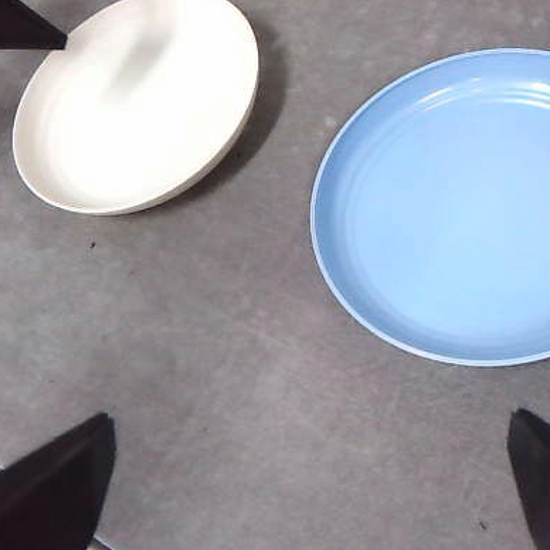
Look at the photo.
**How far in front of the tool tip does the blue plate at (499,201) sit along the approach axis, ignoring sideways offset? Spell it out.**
twenty-six centimetres

